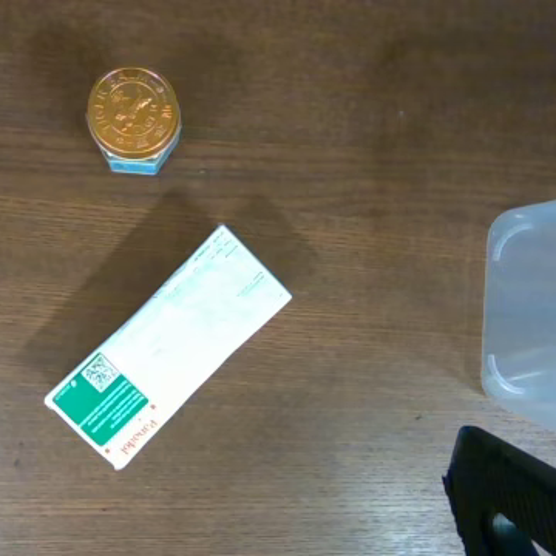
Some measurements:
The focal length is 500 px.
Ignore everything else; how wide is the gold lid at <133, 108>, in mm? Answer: 39 mm
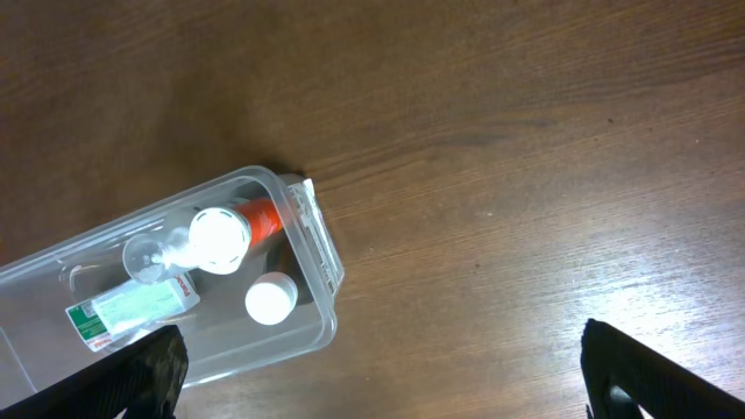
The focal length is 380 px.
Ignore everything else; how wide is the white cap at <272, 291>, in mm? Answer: 34 mm
